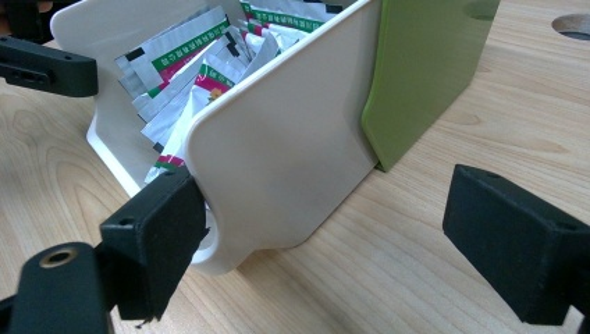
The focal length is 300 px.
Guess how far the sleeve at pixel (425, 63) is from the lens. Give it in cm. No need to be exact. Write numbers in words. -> Fifteen centimetres.
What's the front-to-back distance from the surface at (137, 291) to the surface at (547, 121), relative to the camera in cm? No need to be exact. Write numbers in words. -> Fourteen centimetres.
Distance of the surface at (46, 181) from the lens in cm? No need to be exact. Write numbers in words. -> Twenty-four centimetres.
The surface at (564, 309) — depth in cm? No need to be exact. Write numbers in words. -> Seven centimetres.
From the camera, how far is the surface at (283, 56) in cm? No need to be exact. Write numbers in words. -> Eight centimetres.
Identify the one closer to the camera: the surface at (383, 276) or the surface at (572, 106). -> The surface at (383, 276).
